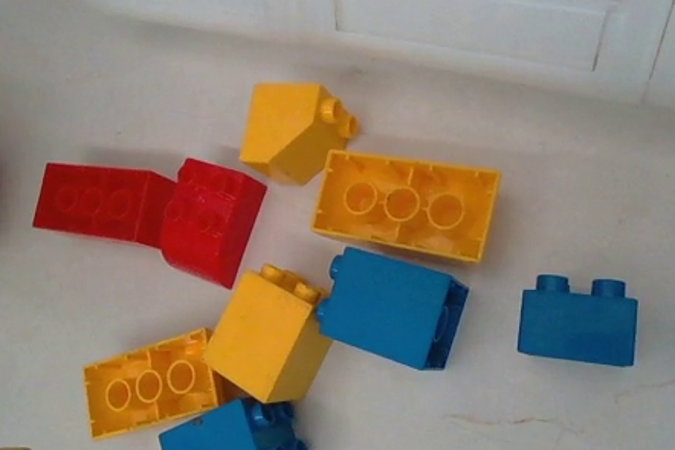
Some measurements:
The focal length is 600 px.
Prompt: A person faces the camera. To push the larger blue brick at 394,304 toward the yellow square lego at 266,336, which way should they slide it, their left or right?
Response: Right

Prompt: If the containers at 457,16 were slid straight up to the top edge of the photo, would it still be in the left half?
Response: No

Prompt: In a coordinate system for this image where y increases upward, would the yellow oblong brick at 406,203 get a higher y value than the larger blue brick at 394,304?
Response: Yes

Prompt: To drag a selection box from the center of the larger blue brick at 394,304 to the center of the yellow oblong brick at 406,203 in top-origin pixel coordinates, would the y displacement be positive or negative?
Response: Negative

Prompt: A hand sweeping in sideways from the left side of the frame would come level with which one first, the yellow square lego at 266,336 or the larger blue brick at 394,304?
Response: The yellow square lego

